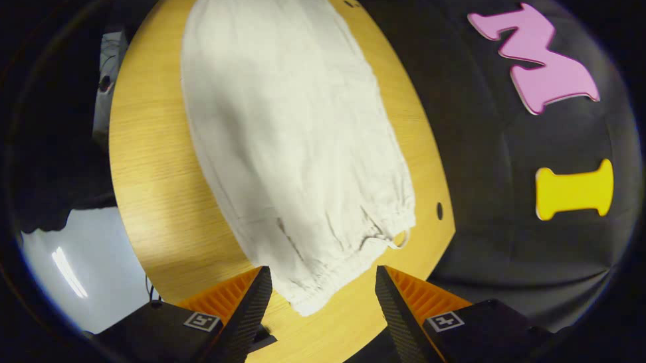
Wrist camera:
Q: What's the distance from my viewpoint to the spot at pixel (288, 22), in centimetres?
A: 24.2 cm
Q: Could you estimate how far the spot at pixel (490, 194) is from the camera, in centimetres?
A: 51.4 cm
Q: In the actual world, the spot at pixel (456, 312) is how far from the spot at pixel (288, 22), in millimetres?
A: 408 mm
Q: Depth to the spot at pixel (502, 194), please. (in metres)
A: 0.477 m
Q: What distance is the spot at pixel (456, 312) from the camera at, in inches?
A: 2.5 in
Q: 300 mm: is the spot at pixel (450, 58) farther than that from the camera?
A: yes
